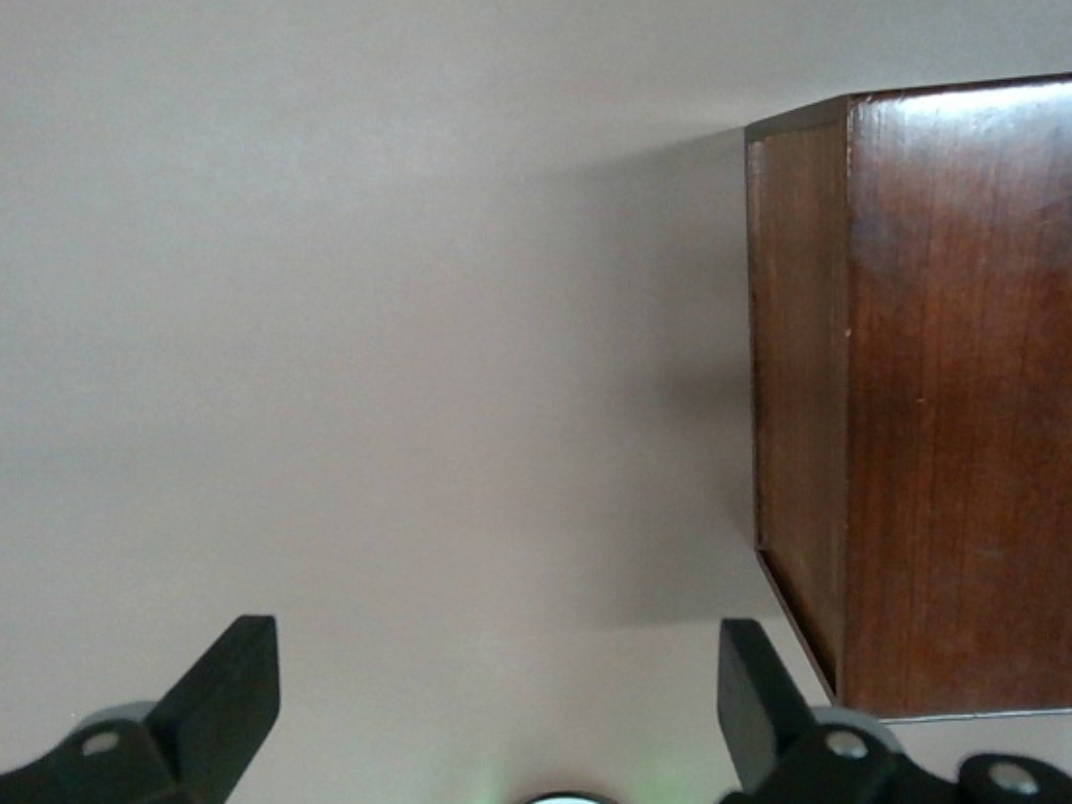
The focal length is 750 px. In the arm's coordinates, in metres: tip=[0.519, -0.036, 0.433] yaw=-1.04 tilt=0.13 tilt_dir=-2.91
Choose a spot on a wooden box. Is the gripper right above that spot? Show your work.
Wooden box: at (954, 241)
Where the gripper would land: (552, 337)
Offset right in the picture: about 0.202 m
Offset up in the picture: about 0.080 m
Picture right, in the arm's axes = (cos(yaw), sin(yaw)) = (cos(-1.04), sin(-1.04)) = (0.506, -0.862)
Picture up, in the arm's axes = (-sin(yaw), cos(yaw)) = (0.862, 0.506)
Move = offset right * picture right + offset up * picture up = 0.202 * (0.506, -0.862) + 0.080 * (0.862, 0.506) = (0.171, -0.134) m
New position = tip + move = (0.519, -0.036) + (0.171, -0.134) = (0.690, -0.170) m
Length of the move = sqrt(0.171^2 + (-0.134)^2) = 0.217 m
Lined up (within 0.02 m)? 0.217 >= 0.02, so no
